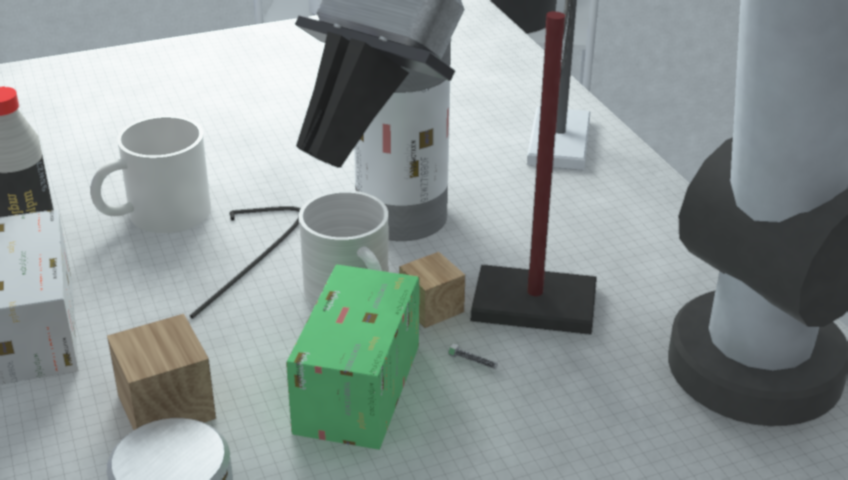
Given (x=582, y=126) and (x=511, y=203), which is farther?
(x=582, y=126)

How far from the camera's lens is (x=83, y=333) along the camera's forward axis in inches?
39.28

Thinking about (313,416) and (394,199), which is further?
(394,199)

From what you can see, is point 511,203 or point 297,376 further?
point 511,203

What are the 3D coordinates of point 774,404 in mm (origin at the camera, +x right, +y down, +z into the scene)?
(262, 123, 893)

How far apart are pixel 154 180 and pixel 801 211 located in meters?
0.572

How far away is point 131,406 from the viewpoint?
2.875ft

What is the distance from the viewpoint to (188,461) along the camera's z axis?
828 millimetres

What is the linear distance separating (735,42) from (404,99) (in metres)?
2.062

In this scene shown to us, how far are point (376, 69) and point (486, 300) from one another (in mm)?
472

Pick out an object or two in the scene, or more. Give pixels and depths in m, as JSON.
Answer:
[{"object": "mug", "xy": [160, 179], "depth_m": 1.088}]

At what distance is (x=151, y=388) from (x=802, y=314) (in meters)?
0.469

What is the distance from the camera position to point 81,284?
1054 millimetres

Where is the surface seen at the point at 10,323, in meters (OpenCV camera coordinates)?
(-0.317, 0.064, 0.915)

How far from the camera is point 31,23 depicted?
296.7 cm

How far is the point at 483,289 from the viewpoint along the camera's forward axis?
102.7cm

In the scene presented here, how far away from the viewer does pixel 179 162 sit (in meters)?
1.085

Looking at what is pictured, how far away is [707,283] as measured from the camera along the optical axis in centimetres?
106.2
